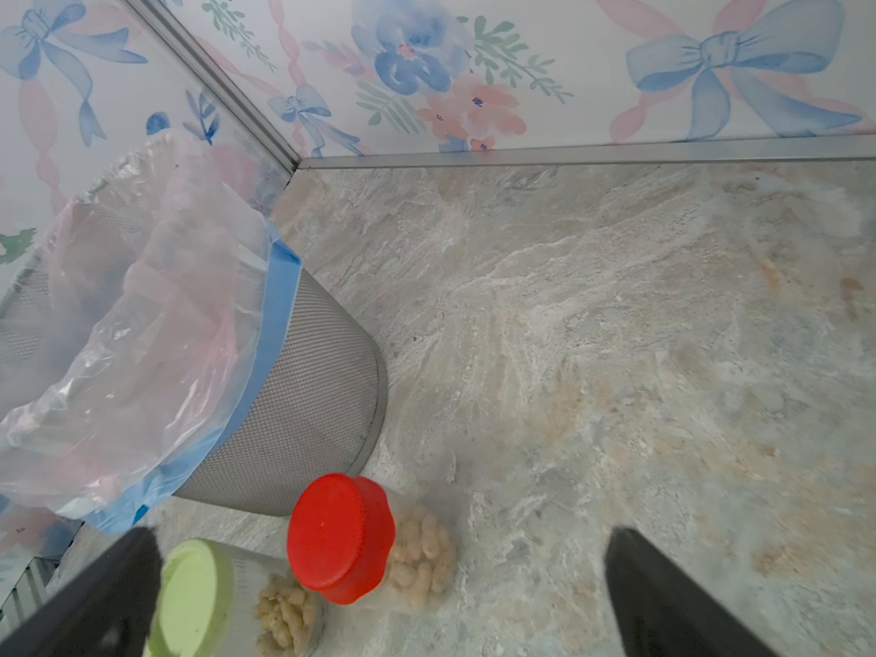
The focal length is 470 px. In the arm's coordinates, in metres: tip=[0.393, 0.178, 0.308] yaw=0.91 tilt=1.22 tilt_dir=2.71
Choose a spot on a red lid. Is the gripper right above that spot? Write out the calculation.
Red lid: at (339, 537)
Where the gripper would land: (642, 655)
Gap right in the picture ≈ -0.142 m
Gap up in the picture ≈ 0.052 m
Picture right, in the arm's axes = (cos(yaw), sin(yaw)) = (cos(0.91), sin(0.91)) = (0.614, 0.790)
Picture up, in the arm's axes = (-sin(yaw), cos(yaw)) = (-0.790, 0.614)
Move = gap right × picture right + gap up × picture up = -0.142 × (0.614, 0.790) + 0.052 × (-0.790, 0.614) = (-0.128, -0.080) m
New position = tip + move = (0.393, 0.178) + (-0.128, -0.080) = (0.265, 0.098) m
Length of the move = √((-0.128)² + (-0.080)²) = 0.151 m
Lined up (within 0.02 m)? 0.151 ≥ 0.02, so no
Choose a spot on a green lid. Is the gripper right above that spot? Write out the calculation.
Green lid: at (189, 605)
Where the gripper would land: (642, 655)
Gap right in the picture ≈ -0.268 m
Gap up in the picture ≈ 0.025 m
Picture right, in the arm's axes = (cos(yaw), sin(yaw)) = (cos(0.91), sin(0.91)) = (0.614, 0.790)
Picture up, in the arm's axes = (-sin(yaw), cos(yaw)) = (-0.790, 0.614)
Move = gap right × picture right + gap up × picture up = -0.268 × (0.614, 0.790) + 0.025 × (-0.790, 0.614) = (-0.184, -0.196) m
New position = tip + move = (0.393, 0.178) + (-0.184, -0.196) = (0.209, -0.018) m
Length of the move = √((-0.184)² + (-0.196)²) = 0.269 m
Lined up (within 0.02 m)? 0.269 ≥ 0.02, so no
